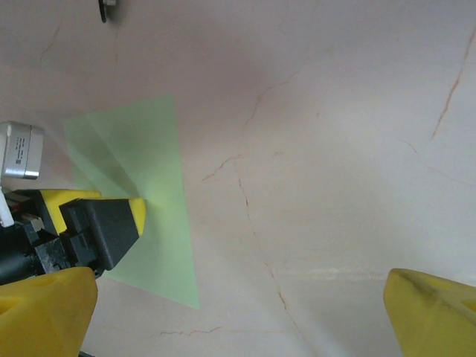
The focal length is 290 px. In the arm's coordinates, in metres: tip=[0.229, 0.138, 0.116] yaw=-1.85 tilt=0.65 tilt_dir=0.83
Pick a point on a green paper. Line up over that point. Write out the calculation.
Green paper: pixel (124, 152)
Spot straight below the gripper: (336, 207)
Error right in the picture ≈ -0.212 m
Error up in the picture ≈ 0.021 m
Picture right, in the arm's axes = (cos(yaw), sin(yaw)) = (cos(-1.85), sin(-1.85)) = (-0.276, -0.961)
Picture up, in the arm's axes = (-sin(yaw), cos(yaw)) = (0.961, -0.276)
Move = error right × picture right + error up × picture up = -0.212 × (-0.276, -0.961) + 0.021 × (0.961, -0.276) = (0.079, 0.198) m
New position = tip + move = (0.229, 0.138) + (0.079, 0.198) = (0.308, 0.336) m
Length of the move = √(0.079² + 0.198²) = 0.213 m
Lined up already (within 0.02 m)? 0.213 ≥ 0.02, so no
